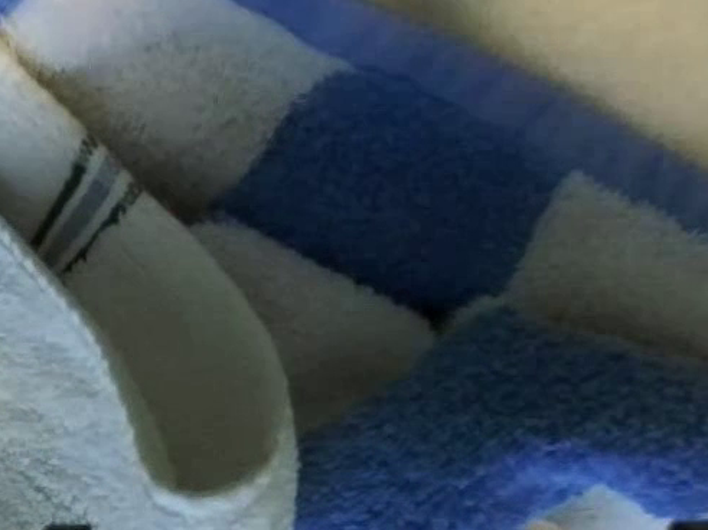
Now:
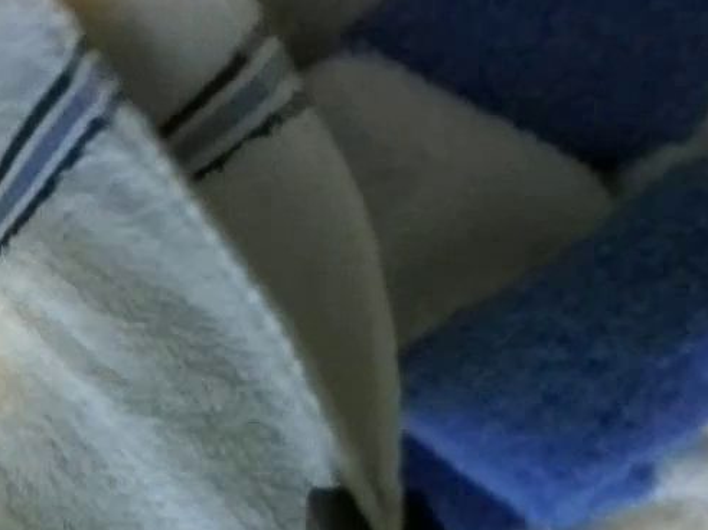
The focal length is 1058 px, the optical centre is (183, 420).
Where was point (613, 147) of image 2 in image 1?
[440, 299]
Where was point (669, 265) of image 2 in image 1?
[479, 402]
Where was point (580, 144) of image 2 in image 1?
[411, 299]
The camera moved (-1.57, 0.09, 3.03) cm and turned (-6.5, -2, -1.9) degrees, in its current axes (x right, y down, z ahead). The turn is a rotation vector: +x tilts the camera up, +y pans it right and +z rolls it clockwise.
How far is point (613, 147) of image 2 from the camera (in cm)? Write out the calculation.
Match in image 1: (440, 299)
Lens distortion: small
With the camera's turn undone = (440, 299) rotated by (6.5, 2, 1.9) degrees = (491, 183)
Disparity in x = 491 - 613 = -122 px
Pixels from centre = 491 - 183 = 308 px
Depth = (focal length * move right - pixels from centre * move ahead) / disparity = (1058 * (-1.57) - 308 * 3.03) / (-122) = (-1661.06 - 933.24) / (-122) = -2594.3 / (-122) = 21.3 cm
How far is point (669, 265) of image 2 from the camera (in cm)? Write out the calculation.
Match in image 1: (479, 402)
Lens distortion: small
With the camera's turn undone = (479, 402) rotated by (6.5, 2, 1.9) degrees = (524, 291)
Disparity in x = 524 - 669 = -145 px
Pixels from centre = 524 - 183 = 341 px
Depth = (focal length * move right - pixels from centre * move ahead) / disparity = (1058 * (-1.57) - 341 * 3.03) / (-145) = (-1661.06 - 1033.23) / (-145) = -2694.29 / (-145) = 18.6 cm
